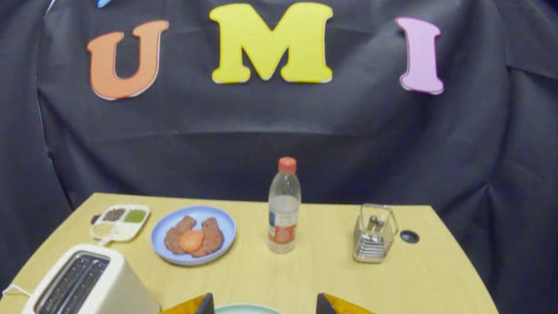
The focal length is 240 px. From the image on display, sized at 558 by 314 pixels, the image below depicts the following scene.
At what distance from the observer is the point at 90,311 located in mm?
146

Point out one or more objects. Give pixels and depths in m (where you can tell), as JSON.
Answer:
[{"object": "water bottle", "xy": [284, 206]}, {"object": "white toaster", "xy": [85, 294], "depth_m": 0.172}, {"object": "wooden table", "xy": [323, 279], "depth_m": 0.417}, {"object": "small divided dish", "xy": [120, 221], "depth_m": 0.525}, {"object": "tomato slice", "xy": [194, 235], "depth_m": 0.496}, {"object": "metal holder", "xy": [374, 232], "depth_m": 0.463}]

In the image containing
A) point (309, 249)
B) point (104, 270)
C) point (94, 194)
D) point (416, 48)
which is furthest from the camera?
point (94, 194)

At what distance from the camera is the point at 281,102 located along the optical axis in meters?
0.725

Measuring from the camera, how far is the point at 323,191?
823 millimetres

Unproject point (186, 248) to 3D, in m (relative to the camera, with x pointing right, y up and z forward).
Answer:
(-0.200, -0.220, 0.463)

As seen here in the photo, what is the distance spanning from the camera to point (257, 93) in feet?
2.355

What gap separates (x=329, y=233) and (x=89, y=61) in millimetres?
1030

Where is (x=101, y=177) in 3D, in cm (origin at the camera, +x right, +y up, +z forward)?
(-68.6, -6.2, 75.8)

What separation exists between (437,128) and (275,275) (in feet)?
2.449

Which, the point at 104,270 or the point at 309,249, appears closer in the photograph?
the point at 104,270

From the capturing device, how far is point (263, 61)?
2.224ft

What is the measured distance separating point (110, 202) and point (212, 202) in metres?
0.355

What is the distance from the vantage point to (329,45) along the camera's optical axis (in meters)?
0.654

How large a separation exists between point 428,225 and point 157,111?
36.32 inches

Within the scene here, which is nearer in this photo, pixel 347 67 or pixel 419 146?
pixel 347 67

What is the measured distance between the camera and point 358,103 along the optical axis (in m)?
0.711

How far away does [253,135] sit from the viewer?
0.758 meters
